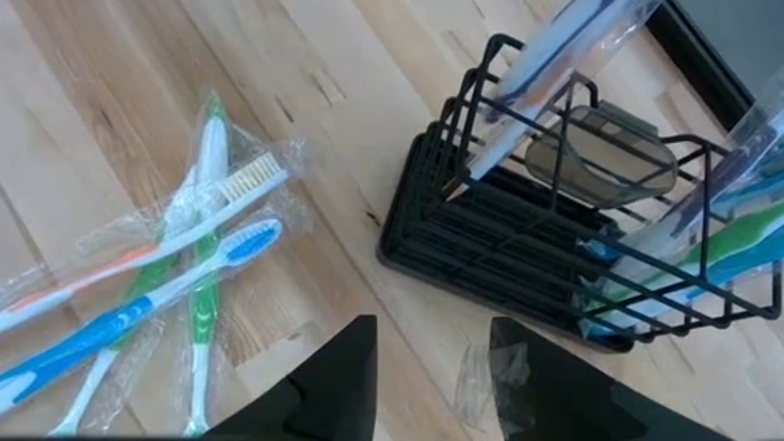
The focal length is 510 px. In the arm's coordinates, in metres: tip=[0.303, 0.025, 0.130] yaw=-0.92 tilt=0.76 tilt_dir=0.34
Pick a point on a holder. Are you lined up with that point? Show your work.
Holder: pixel (505, 241)
Going straight down, the gripper lands at: (323, 393)
Gap right in the image ≈ 0.069 m
Gap up in the image ≈ 0.063 m
Image right, in the arm's axes = (cos(yaw), sin(yaw)) = (cos(-0.92), sin(-0.92)) = (0.606, -0.796)
Image up, in the arm's axes = (-sin(yaw), cos(yaw)) = (0.796, 0.606)
Move = gap right * image right + gap up * image up = 0.069 * (0.606, -0.796) + 0.063 * (0.796, 0.606) = (0.092, -0.017) m
New position = tip + move = (0.303, 0.025) + (0.092, -0.017) = (0.395, 0.008) m
Length of the move = sqrt(0.092^2 + (-0.017)^2) = 0.094 m
Lined up (within 0.02 m)? 0.094 >= 0.02, so no
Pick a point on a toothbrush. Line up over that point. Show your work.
Toothbrush: pixel (25, 379)
Going straight down, the gripper lands at: (323, 393)
Gap right in the image ≈ -0.121 m
Gap up in the image ≈ 0.000 m
Image right, in the arm's axes = (cos(yaw), sin(yaw)) = (cos(-0.92), sin(-0.92)) = (0.606, -0.796)
Image up, in the arm's axes = (-sin(yaw), cos(yaw)) = (0.796, 0.606)
Move = gap right * image right + gap up * image up = -0.121 * (0.606, -0.796) + 0.000 * (0.796, 0.606) = (-0.073, 0.096) m
New position = tip + move = (0.303, 0.025) + (-0.073, 0.096) = (0.230, 0.121) m
Length of the move = sqrt((-0.073)^2 + 0.096^2) = 0.121 m
Lined up before the move (within 0.02 m)? 0.121 >= 0.02, so no
